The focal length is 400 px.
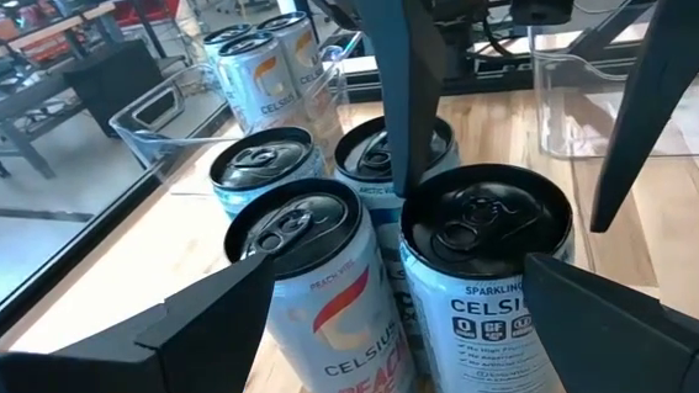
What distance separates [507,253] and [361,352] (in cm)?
7.8

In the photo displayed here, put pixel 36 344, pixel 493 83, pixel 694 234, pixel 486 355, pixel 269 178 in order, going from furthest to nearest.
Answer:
pixel 493 83, pixel 36 344, pixel 694 234, pixel 269 178, pixel 486 355

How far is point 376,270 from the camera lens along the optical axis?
15.6cm

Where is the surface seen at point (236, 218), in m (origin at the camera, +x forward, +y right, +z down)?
(0.159, -0.044, 0.009)

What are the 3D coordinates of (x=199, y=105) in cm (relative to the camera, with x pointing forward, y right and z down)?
(61.9, -22.9, -13.9)

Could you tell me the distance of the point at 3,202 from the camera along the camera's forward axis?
9.272 feet

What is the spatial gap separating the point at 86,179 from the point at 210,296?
10.614 feet

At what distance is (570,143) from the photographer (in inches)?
14.76

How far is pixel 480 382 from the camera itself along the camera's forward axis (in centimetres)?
14.1

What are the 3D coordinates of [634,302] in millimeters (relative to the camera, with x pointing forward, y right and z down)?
(72, 54, 20)

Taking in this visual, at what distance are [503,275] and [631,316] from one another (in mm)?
45

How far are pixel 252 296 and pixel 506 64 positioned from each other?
20.51 inches

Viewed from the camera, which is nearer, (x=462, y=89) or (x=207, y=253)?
(x=207, y=253)

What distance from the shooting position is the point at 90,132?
336.2cm

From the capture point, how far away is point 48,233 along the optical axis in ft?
7.71

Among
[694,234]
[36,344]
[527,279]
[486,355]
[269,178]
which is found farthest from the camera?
[36,344]

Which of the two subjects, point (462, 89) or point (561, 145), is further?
point (462, 89)

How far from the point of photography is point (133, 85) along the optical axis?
314.4 centimetres

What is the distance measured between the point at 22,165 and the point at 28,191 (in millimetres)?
558

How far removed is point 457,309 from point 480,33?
483 mm

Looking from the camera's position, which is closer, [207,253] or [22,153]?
[207,253]

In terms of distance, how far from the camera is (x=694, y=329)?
0.204 feet

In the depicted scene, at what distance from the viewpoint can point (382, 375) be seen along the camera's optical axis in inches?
6.87
